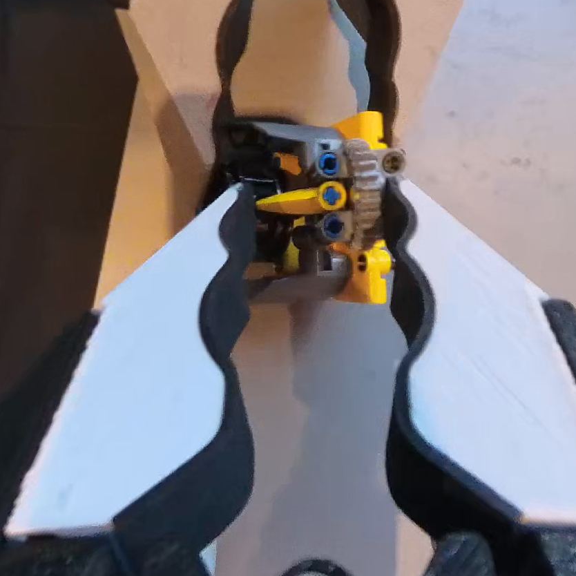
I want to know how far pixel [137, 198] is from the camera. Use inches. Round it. Somewhere near 7 inches.
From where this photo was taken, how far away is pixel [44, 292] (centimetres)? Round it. It's about 27 centimetres away.
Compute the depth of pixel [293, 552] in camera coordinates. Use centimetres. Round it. Roughly 19 centimetres.
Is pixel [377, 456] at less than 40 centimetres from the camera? Yep.
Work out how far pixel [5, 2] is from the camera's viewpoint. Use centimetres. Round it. 26 centimetres from the camera.
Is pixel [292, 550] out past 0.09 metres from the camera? Yep.
